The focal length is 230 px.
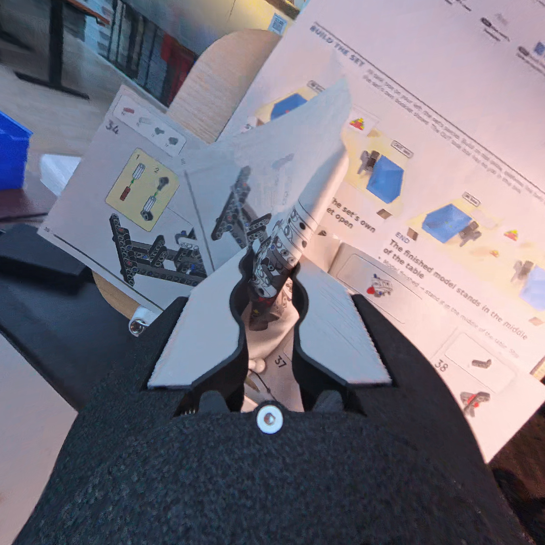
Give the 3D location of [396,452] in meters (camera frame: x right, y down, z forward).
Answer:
(0.025, 0.037, 0.047)

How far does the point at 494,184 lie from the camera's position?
0.159 meters

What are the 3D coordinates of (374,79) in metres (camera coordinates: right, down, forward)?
(0.070, -0.133, 0.157)

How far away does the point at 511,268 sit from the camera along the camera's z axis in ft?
0.527

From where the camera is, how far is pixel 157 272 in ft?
0.550

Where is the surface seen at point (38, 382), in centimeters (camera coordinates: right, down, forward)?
(-24.4, 11.4, 23.8)

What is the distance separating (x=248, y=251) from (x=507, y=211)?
0.182 metres

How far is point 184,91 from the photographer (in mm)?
164

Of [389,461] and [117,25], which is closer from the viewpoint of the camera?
[389,461]

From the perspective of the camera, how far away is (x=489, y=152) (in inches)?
6.26

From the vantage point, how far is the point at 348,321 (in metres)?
0.083

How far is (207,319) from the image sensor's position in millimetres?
83

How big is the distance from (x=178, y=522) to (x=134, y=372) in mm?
38

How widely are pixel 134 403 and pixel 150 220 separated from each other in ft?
0.463

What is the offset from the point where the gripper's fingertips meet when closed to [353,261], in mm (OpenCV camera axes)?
(56, 6, 5)

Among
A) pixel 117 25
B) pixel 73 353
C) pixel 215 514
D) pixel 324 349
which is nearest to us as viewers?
pixel 215 514

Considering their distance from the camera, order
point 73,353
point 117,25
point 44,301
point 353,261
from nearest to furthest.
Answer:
point 353,261
point 73,353
point 44,301
point 117,25

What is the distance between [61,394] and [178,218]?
240mm

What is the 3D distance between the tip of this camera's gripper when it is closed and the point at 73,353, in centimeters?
28.5

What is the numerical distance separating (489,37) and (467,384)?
248 mm

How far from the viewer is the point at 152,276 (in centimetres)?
16.8

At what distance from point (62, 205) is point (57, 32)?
10.823 ft

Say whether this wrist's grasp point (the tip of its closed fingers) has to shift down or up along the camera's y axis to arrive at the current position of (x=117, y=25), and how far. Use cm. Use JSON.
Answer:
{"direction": "up", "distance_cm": 409.6}

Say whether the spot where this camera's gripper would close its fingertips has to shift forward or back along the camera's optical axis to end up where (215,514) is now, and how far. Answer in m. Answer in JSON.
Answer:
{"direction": "back", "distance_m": 0.113}

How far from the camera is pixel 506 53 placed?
0.163m

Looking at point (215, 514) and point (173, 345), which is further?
point (173, 345)

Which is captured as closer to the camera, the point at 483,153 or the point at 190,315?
the point at 190,315
